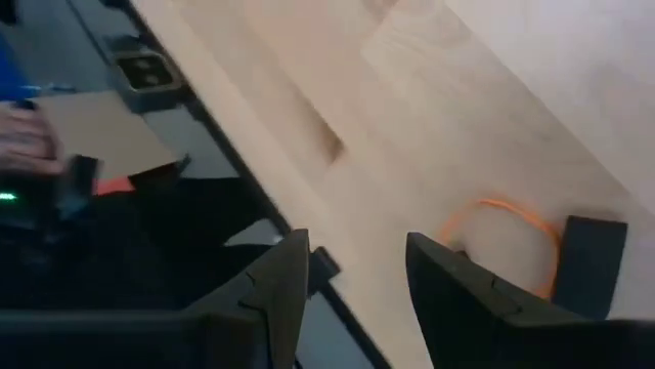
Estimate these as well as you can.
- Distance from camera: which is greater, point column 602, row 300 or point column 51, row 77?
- Point column 51, row 77
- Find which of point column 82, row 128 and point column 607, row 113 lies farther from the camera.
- Point column 82, row 128
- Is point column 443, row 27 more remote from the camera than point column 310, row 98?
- No
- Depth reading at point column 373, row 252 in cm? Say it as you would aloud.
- Twenty-three centimetres
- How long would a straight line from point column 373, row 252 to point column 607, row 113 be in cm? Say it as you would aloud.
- Fifteen centimetres
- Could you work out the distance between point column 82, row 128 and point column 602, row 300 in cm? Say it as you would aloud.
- Two hundred fifty-three centimetres
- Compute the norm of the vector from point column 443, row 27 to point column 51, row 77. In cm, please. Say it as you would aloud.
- Three hundred seventy-one centimetres
